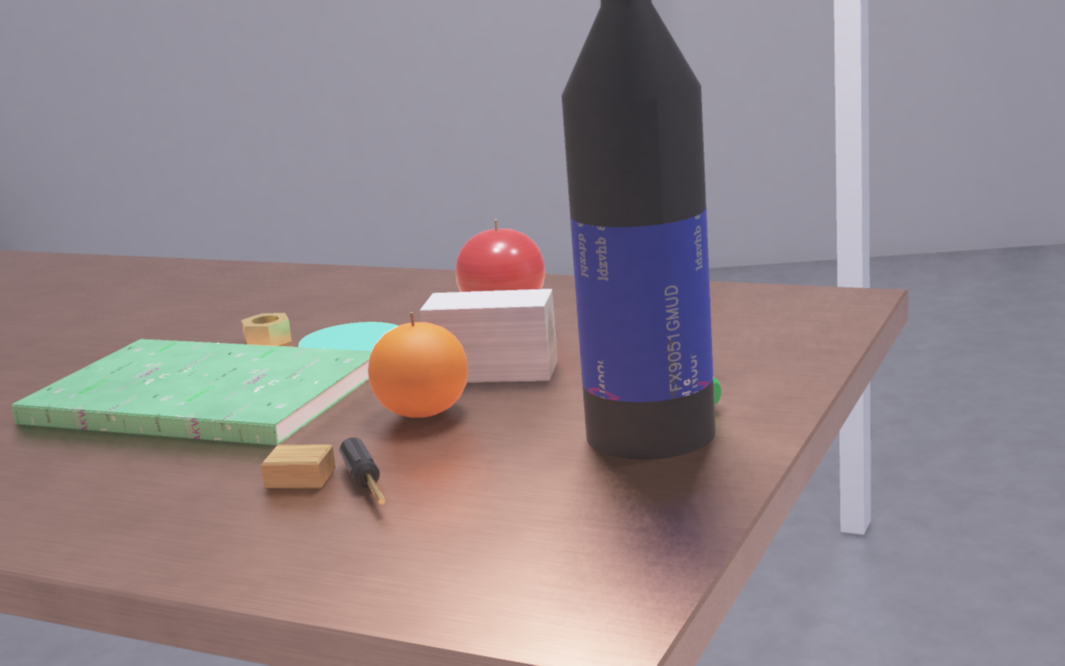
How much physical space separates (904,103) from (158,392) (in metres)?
3.249

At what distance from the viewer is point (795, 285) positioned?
4.057 feet

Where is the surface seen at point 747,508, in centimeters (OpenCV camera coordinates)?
(12.7, 10.3, 80.3)

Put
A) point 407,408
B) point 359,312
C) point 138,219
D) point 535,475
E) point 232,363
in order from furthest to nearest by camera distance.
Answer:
1. point 138,219
2. point 359,312
3. point 232,363
4. point 407,408
5. point 535,475

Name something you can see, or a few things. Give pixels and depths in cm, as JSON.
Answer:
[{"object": "screwdriver", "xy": [361, 465], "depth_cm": 87.0}, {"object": "block", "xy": [499, 332], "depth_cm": 103.8}]

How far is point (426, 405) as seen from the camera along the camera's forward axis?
37.97 inches

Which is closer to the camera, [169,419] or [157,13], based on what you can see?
[169,419]

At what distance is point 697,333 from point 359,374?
31.5cm

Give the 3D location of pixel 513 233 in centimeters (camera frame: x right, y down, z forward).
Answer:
(-1.7, -8.8, 120.8)

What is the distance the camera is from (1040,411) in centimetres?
280.9

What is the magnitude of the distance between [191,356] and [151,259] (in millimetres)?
457

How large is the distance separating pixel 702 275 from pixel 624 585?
0.231 meters

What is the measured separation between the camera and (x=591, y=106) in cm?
82.4

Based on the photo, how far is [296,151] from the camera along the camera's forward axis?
13.136ft

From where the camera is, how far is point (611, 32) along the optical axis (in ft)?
2.707

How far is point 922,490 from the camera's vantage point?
2.495 meters

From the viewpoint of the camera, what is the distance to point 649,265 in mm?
845

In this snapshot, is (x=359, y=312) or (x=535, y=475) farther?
(x=359, y=312)
